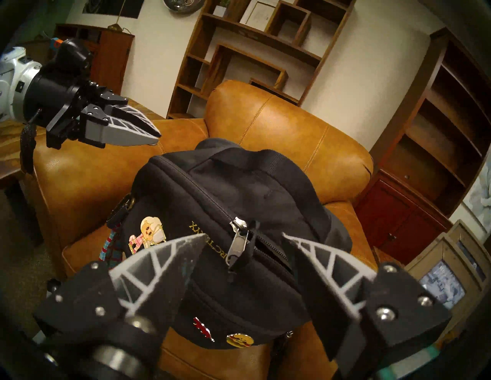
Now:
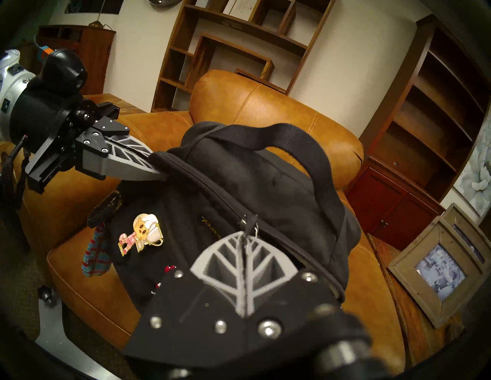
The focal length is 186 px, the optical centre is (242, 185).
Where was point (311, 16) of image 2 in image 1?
[326, 27]
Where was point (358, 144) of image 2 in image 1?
[367, 157]
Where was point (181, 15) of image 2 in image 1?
[199, 23]
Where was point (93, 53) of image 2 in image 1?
[112, 56]
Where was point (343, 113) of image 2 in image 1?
[354, 125]
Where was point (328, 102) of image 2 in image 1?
[341, 113]
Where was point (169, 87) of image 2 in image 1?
[185, 93]
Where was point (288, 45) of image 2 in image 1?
[303, 56]
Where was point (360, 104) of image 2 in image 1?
[372, 116]
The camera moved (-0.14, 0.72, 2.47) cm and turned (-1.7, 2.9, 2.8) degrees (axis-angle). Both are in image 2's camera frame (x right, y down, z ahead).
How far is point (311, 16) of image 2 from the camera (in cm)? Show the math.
Match in image 1: (326, 27)
Lens distortion: too large to triangulate
Depth by eye ≈ 130.2 cm
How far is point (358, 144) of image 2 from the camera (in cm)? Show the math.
Match in image 1: (367, 157)
Lens distortion: too large to triangulate
Depth by eye ≈ 77.6 cm
